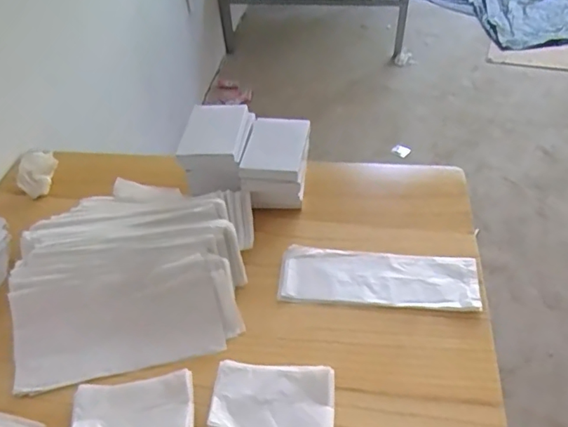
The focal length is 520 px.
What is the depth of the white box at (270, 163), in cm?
79.6
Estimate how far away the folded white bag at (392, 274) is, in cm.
69.6
